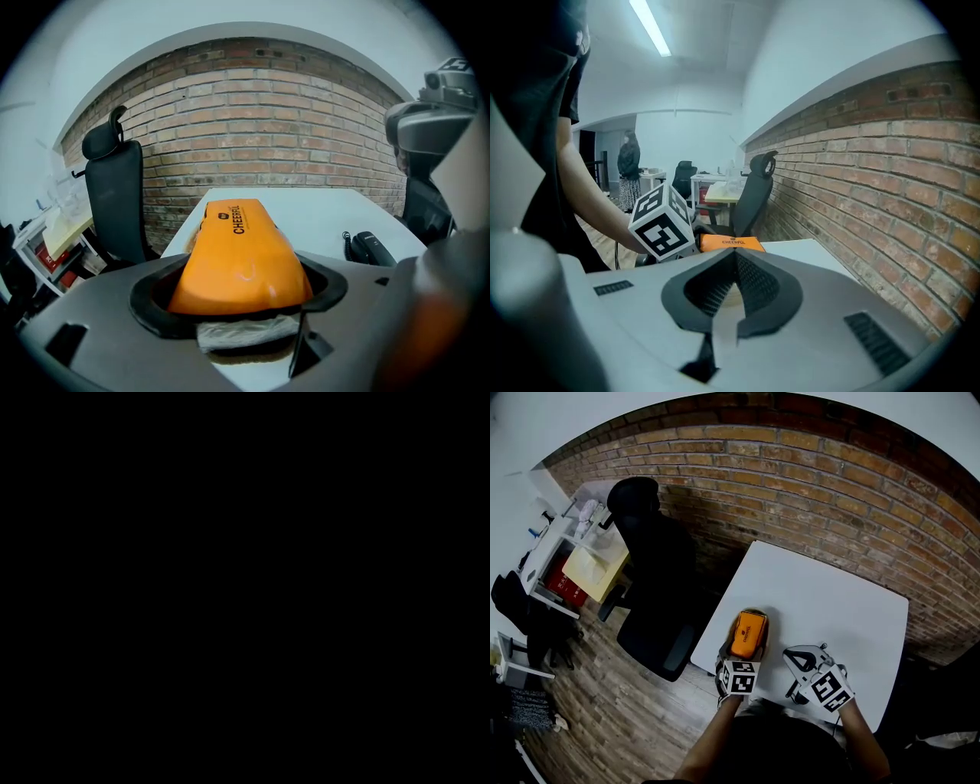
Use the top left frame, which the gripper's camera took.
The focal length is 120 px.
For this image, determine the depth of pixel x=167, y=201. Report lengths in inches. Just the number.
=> 23.3
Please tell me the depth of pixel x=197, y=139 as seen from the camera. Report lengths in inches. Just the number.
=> 18.0
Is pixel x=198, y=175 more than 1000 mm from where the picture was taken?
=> No.
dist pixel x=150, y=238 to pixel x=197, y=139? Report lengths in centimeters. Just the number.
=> 84.4
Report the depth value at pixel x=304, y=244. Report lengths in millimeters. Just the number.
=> 247
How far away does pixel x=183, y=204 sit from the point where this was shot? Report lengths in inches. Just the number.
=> 23.6
